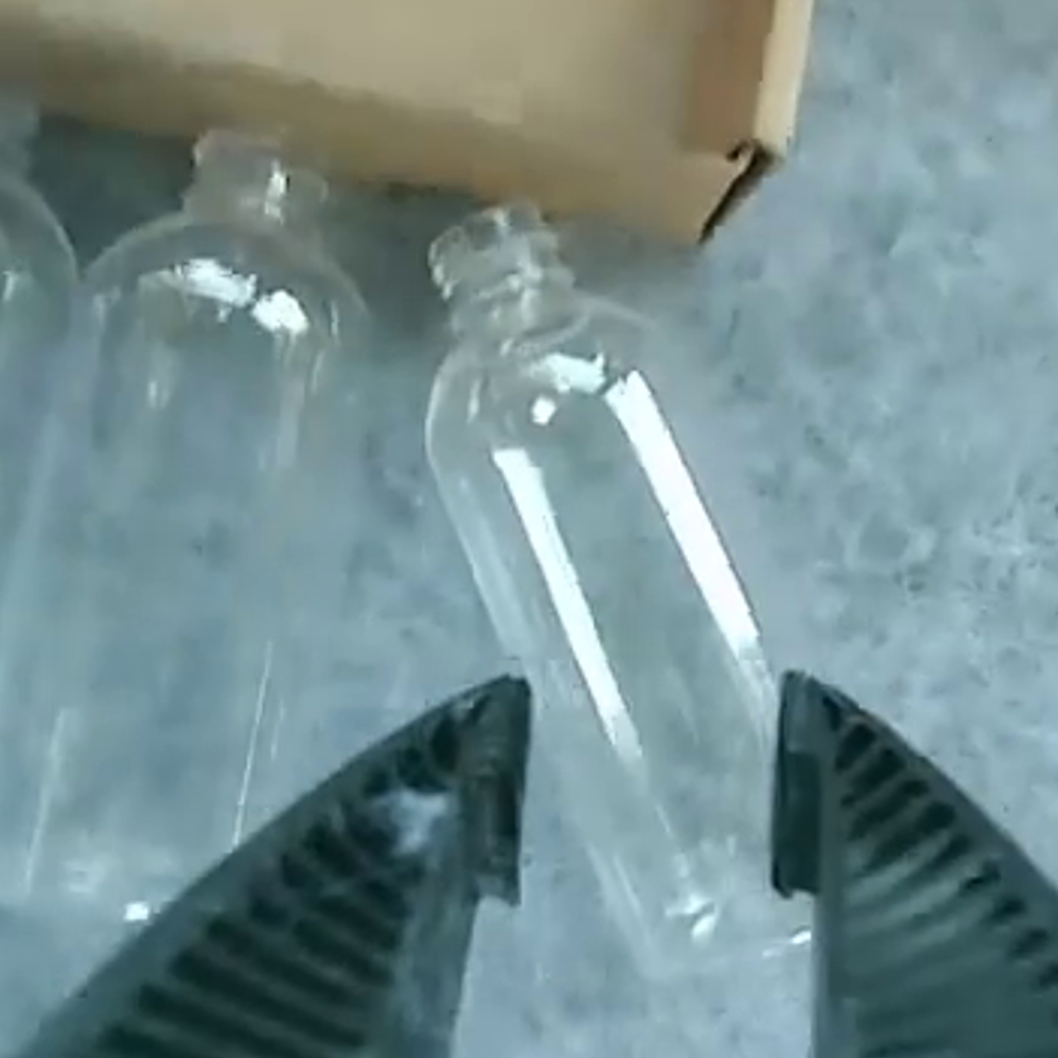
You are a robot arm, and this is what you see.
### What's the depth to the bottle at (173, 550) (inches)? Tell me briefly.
The range from the camera to the bottle at (173, 550) is 8.0 in.

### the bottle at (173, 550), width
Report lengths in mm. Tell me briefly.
In reality, the bottle at (173, 550) is 39 mm wide.

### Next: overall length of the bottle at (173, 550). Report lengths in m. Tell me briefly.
In the real world, the longest dimension of the bottle at (173, 550) is about 0.117 m.

